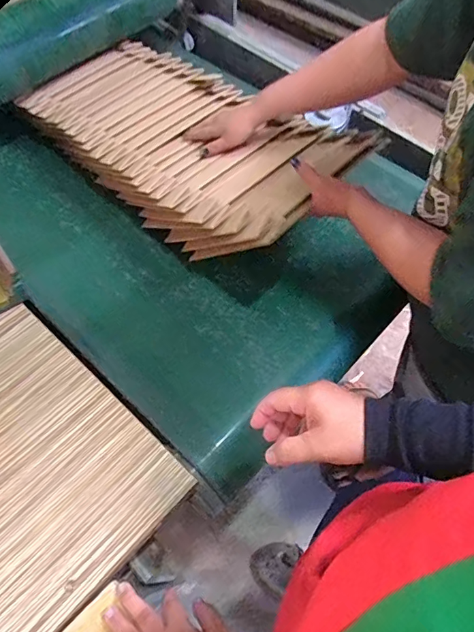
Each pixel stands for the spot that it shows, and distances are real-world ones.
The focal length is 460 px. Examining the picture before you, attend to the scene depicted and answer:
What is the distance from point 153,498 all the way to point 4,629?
20.6 cm

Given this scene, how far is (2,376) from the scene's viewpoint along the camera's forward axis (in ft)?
2.193

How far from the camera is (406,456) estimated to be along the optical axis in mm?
379

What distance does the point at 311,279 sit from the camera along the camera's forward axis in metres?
0.822

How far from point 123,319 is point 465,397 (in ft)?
1.794

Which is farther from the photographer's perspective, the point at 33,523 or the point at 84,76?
the point at 84,76

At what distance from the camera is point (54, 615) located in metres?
0.521

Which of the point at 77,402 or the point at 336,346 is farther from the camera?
the point at 336,346

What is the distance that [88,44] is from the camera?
3.281 ft

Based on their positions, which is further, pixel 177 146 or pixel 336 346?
pixel 177 146

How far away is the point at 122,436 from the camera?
0.633 metres

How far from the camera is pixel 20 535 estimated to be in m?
0.564

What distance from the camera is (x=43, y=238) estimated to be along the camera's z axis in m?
0.887

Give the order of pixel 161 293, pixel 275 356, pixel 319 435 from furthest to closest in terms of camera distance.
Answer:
pixel 161 293, pixel 275 356, pixel 319 435

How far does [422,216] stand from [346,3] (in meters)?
1.986

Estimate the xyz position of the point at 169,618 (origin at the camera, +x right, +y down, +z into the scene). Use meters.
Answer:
(-0.070, 0.316, 0.485)

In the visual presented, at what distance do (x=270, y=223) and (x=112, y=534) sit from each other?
0.454 metres

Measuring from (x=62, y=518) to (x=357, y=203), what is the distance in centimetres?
55.3

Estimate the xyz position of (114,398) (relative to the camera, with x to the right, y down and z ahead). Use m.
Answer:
(-0.174, 0.118, 0.658)

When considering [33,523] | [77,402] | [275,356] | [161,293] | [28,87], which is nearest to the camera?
[33,523]

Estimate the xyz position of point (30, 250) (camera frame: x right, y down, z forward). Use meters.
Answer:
(-0.390, -0.124, 0.873)

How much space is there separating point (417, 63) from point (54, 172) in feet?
2.368

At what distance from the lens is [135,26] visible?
1.047 m
